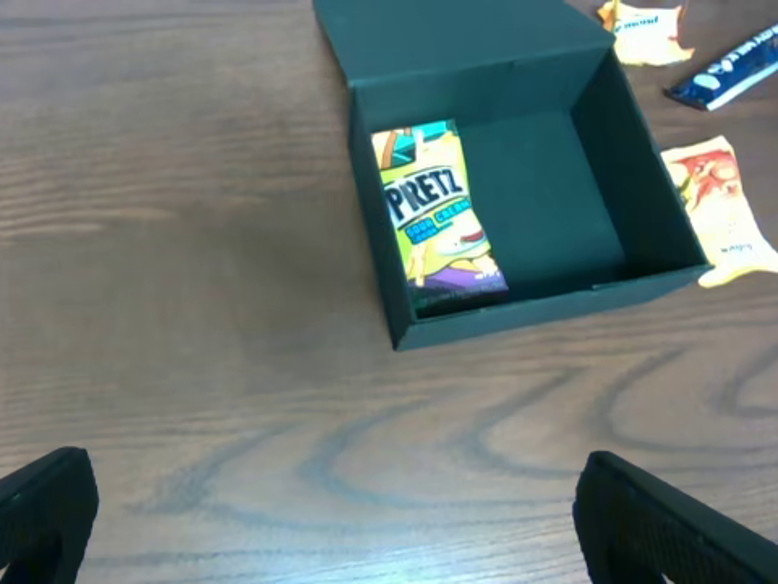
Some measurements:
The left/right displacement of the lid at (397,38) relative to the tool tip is 5.1 centimetres to the right.
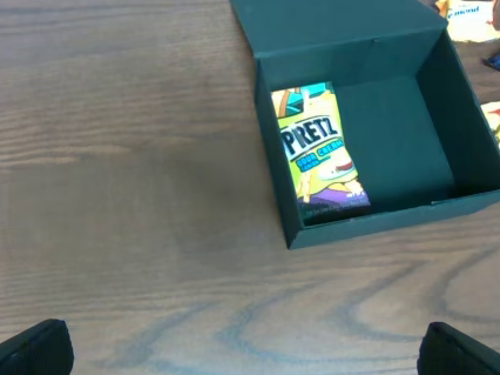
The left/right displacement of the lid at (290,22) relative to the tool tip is 5.1 centimetres to the right.
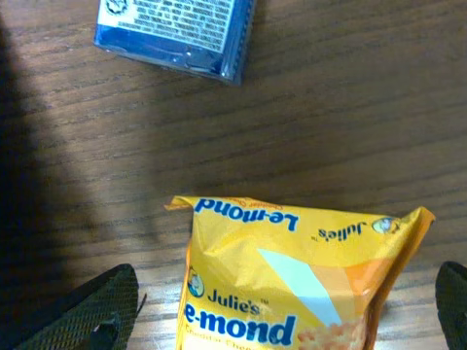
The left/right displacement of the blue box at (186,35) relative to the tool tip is 2.5 centimetres to the left.
